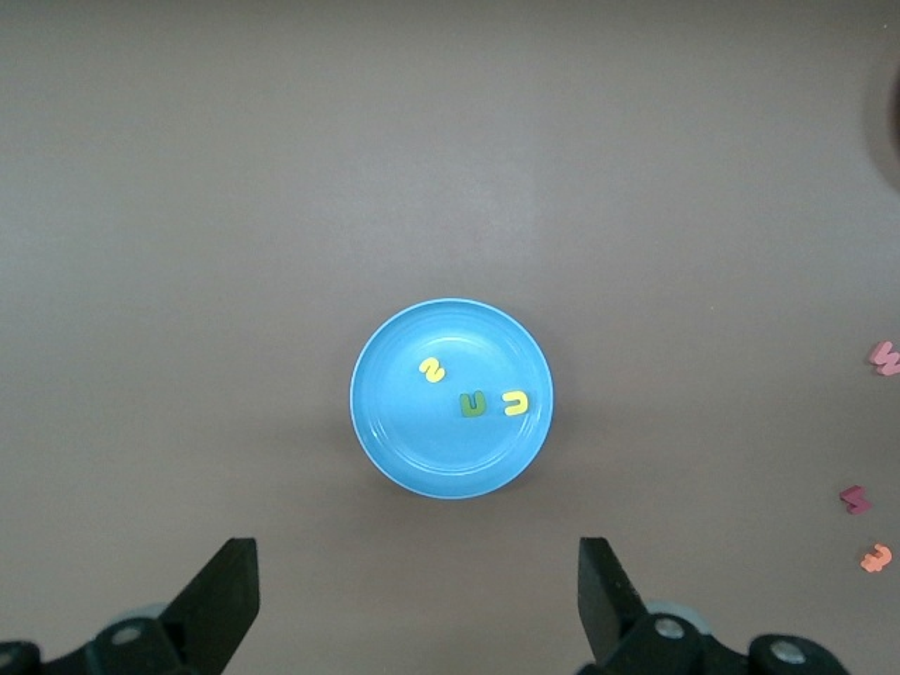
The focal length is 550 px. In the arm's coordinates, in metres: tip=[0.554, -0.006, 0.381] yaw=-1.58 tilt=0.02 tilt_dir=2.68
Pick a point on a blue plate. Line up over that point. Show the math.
Blue plate: pixel (422, 442)
Going straight down, the gripper lands at: (448, 364)
Offset right in the image ≈ -0.027 m
Offset up in the image ≈ -0.079 m
Image right, in the arm's axes = (cos(yaw), sin(yaw)) = (cos(-1.58), sin(-1.58)) = (-0.009, -1.000)
Image up, in the arm's axes = (-sin(yaw), cos(yaw)) = (1.000, -0.009)
Move = offset right × image right + offset up × image up = -0.027 × (-0.009, -1.000) + (-0.079) × (1.000, -0.009) = (-0.079, 0.028) m
Target = tip + move = (0.554, -0.006) + (-0.079, 0.028) = (0.475, 0.022) m
Distance to move = √((-0.079)² + 0.028²) = 0.084 m
Lined up already (within 0.02 m)? 0.084 ≥ 0.02, so no
